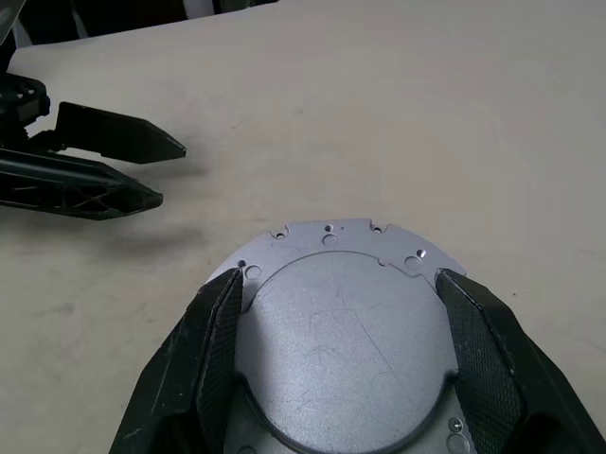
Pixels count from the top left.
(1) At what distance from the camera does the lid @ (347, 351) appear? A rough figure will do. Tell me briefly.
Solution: The range from the camera to the lid @ (347, 351) is 9 centimeters.
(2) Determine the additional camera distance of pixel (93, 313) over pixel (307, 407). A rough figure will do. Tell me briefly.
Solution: Taking pixel (307, 407) as the reference, pixel (93, 313) is farther away by 7 centimeters.
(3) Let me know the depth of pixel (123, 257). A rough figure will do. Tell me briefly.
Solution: Pixel (123, 257) lies at roughly 17 centimeters from the camera.
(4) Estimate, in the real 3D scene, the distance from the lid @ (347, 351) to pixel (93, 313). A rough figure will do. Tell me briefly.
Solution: The lid @ (347, 351) and pixel (93, 313) sit about 11 centimeters from each other.
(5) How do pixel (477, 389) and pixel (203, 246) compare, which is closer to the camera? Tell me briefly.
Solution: Depth-wise, of pixel (477, 389) and pixel (203, 246), the nearer is pixel (477, 389).
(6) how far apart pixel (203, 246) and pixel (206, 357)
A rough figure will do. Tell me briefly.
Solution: In the real scene, pixel (203, 246) and pixel (206, 357) are separated by 11 centimeters, point to point.
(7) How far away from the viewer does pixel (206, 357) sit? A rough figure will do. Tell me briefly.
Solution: From the viewpoint of this photo, pixel (206, 357) is 7 centimeters away.
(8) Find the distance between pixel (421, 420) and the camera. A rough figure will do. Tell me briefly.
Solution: The estimated depth of pixel (421, 420) from the camera is 8 centimeters.
